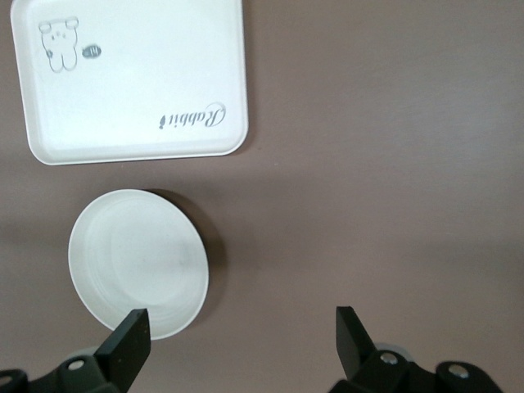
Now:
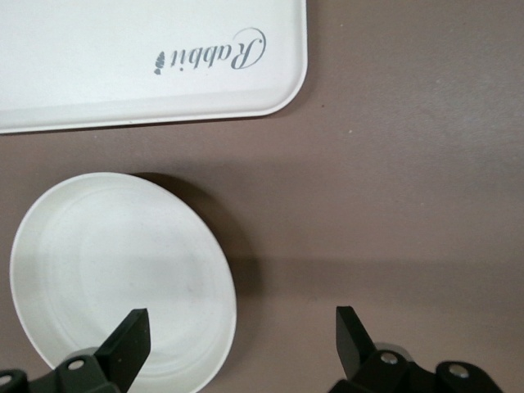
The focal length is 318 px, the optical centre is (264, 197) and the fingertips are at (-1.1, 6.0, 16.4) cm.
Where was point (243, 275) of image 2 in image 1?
[214, 254]
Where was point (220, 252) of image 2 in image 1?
[200, 239]
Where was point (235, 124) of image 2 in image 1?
[208, 159]
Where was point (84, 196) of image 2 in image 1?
[115, 204]
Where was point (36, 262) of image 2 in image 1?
[83, 247]
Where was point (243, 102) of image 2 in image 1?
[212, 146]
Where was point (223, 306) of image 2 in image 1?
[201, 274]
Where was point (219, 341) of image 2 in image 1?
[198, 296]
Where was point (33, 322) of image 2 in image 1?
[81, 285]
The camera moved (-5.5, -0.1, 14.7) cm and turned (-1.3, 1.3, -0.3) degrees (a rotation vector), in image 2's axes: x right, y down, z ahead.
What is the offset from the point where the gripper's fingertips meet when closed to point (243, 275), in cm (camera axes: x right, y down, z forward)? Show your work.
Same point in image 1: (214, 254)
Lens distortion: small
With the camera's turn undone = (214, 254) rotated by (1.3, -1.3, 0.3) degrees = (207, 247)
Parallax in x = 207 - 243 = -36 px
Pixels from centre = 207 - 264 = -57 px
Depth = (focal length * move right - pixels from centre * move ahead) / parallax = (318 * (-5.5) - (-57) * 14.7) / (-36) = (-1749 - (-837.9)) / (-36) = -911.1 / (-36) = 25.3 cm
Right of the camera = (x - centre x) * depth / focal length = (243 - 264) * 25.3 / 318 = -1.7 cm
Down from the camera = (y - centre y) * depth / focal length = (275 - 197) * 25.3 / 318 = 6.2 cm
Offset = (right, down, depth) - fingertips = (-1.7, 6.2, 25.3) - (-1.1, 6.0, 16.4) = (-0.6, 0.2, 8.9) cm
Between the fingers? no
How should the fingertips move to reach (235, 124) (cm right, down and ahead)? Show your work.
Same point in image 1: (208, 159)
Lens distortion: small
With the camera's turn undone = (208, 159) rotated by (1.3, -1.3, 0.3) degrees = (201, 151)
Parallax in x = 201 - 235 = -34 px
Pixels from centre = 201 - 264 = -63 px
Depth = (focal length * move right - pixels from centre * move ahead) / parallax = (318 * (-5.5) - (-63) * 14.7) / (-34) = (-1749 - (-926.1)) / (-34) = -822.9 / (-34) = 24.2 cm
Right of the camera = (x - centre x) * depth / focal length = (235 - 264) * 24.2 / 318 = -2.2 cm
Down from the camera = (y - centre y) * depth / focal length = (124 - 197) * 24.2 / 318 = -5.6 cm
Offset = (right, down, depth) - fingertips = (-2.2, -5.6, 24.2) - (-1.1, 6.0, 16.4) = (-1.1, -11.6, 7.8) cm
Between the fingers? no
